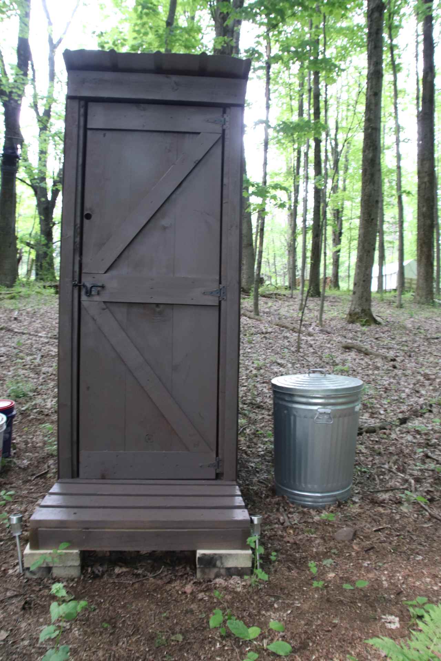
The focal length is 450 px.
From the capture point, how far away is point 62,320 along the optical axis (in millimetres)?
3318

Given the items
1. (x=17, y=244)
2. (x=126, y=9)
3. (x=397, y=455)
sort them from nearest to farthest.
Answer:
(x=397, y=455) → (x=126, y=9) → (x=17, y=244)

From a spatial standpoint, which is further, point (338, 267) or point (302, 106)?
point (338, 267)

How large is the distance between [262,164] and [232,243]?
594 cm

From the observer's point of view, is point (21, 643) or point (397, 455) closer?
point (21, 643)

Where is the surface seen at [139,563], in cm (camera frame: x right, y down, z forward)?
(-55, 159, 306)

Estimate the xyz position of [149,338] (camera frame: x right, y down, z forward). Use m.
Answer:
(-0.54, 0.06, 3.42)

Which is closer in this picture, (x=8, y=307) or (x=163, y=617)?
(x=163, y=617)

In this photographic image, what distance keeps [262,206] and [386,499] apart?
5438 millimetres

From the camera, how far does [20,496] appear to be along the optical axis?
151 inches

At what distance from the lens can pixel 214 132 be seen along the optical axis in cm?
340

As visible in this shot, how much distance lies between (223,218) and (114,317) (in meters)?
1.11

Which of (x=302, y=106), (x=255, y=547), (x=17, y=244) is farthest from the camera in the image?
(x=17, y=244)

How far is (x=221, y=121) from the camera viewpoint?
3396mm

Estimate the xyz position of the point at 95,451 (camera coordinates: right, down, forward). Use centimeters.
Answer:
(-95, 91, 340)

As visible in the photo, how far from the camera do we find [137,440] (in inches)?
134

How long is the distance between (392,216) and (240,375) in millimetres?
29145

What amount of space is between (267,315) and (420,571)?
8.08 meters

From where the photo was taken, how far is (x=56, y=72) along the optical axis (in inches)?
661

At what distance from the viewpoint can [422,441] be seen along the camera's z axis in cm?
501

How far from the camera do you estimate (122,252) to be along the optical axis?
3369mm

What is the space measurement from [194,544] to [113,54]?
11.1ft

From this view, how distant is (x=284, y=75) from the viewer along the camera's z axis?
12.8 m
